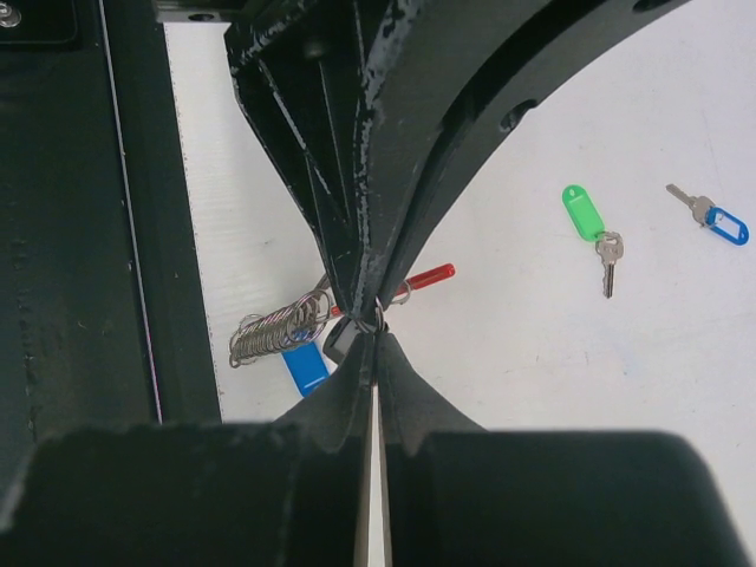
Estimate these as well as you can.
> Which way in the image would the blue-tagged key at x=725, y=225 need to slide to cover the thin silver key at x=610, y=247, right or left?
left
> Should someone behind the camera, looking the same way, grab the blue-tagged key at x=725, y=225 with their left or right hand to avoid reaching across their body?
right
